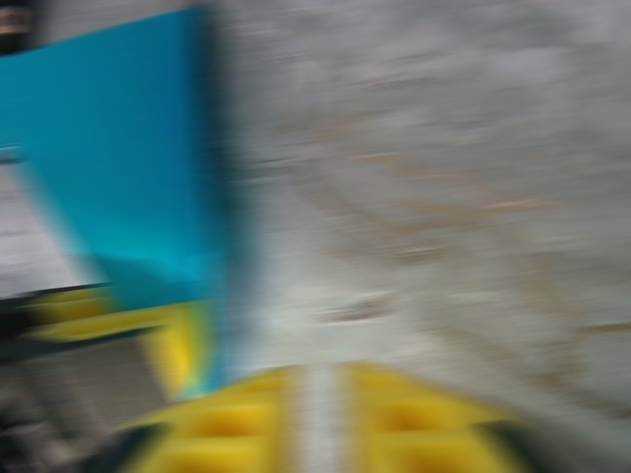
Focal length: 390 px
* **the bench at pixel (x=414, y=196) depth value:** 9.5 centimeters.
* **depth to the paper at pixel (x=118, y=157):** 13.8 centimeters.
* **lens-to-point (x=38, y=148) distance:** 13.0 centimeters.
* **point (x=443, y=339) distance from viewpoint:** 9.6 centimeters.
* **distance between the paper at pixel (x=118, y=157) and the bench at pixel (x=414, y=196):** 10.6 centimeters.
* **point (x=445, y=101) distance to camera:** 8.6 centimeters.
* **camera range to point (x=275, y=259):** 14.0 centimeters.
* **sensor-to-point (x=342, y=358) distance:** 12.3 centimeters.
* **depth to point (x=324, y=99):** 11.1 centimeters.
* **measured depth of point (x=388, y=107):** 9.7 centimeters.
